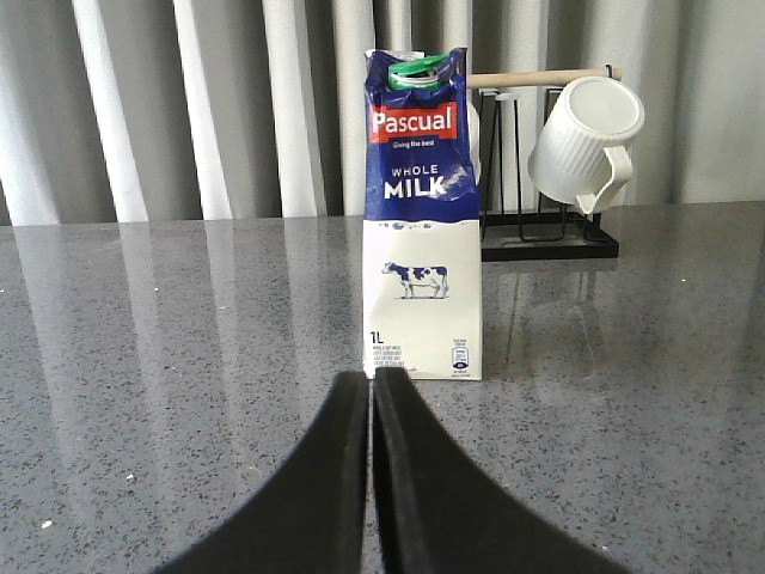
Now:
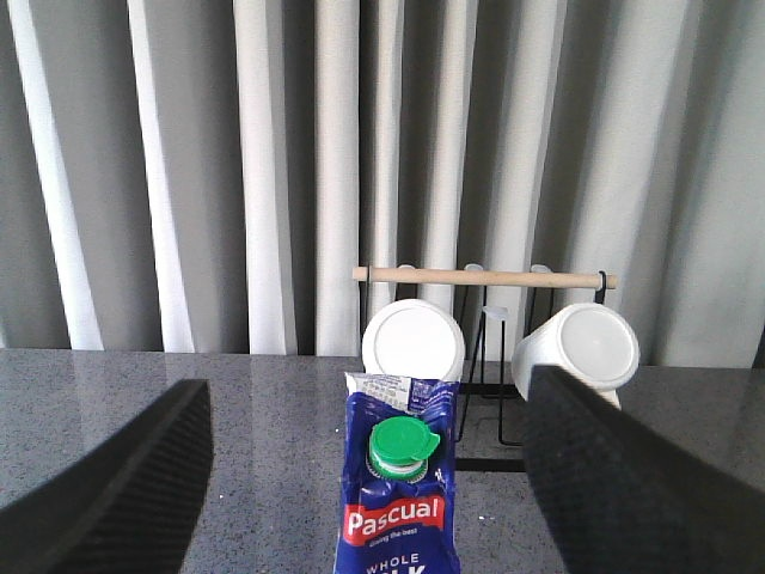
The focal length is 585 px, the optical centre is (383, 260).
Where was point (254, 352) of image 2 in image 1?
[286, 214]
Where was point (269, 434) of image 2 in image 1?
[305, 253]
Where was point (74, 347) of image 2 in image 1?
[121, 219]
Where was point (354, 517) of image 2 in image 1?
[377, 116]
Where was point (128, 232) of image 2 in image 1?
[165, 102]
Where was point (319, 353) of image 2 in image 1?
[348, 212]
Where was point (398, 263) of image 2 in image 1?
hidden
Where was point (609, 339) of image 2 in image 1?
[614, 101]
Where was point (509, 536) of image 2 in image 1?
[532, 290]
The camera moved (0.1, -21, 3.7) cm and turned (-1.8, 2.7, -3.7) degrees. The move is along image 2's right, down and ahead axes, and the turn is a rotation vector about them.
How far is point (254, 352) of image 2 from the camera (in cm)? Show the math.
Match in image 1: (286, 214)
Lens distortion: small
Corrected for the turn = (286, 214) rotated by (1.8, -2.7, 3.7) degrees = (261, 188)
Shift in y = 188 - 352 = -164 px
Pixels from centre = 188 - 260 = -72 px
Depth = (focal length * move down - pixels from centre * move ahead) / shift = (585 * (-21) - (-72) * 3.7) / (-164) = (-12285 - (-266.4)) / (-164) = -12018.6 / (-164) = 73.3 cm
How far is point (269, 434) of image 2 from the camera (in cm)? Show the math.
Match in image 1: (305, 253)
Lens distortion: small
Corrected for the turn = (305, 253) rotated by (1.8, -2.7, 3.7) degrees = (278, 229)
Shift in y = 229 - 434 = -205 px
Pixels from centre = 229 - 260 = -31 px
Depth = (focal length * move down - pixels from centre * move ahead) / shift = (585 * (-21) - (-31) * 3.7) / (-205) = (-12285 - (-114.7)) / (-205) = -12170.3 / (-205) = 59.4 cm
